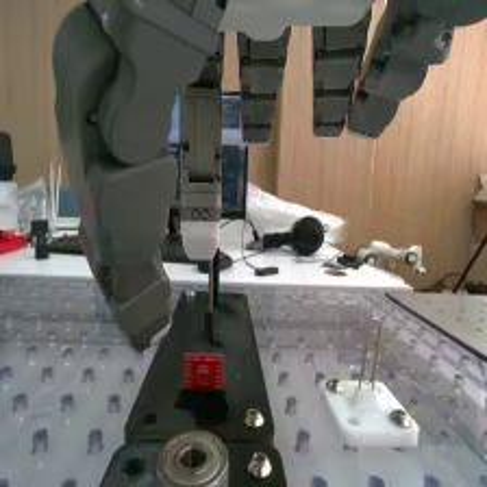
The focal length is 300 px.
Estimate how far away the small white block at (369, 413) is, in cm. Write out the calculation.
Real size ≈ 3.1 cm
Edge pixels: (369, 385), (369, 446)
Size in pixels = 446 - 385 = 61 px
Depth = focal length × real size / size in pixels = 300 × 3.1 / 61 = 15.2 cm
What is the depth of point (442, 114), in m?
2.69
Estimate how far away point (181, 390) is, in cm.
15.4
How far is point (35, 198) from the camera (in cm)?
101.7
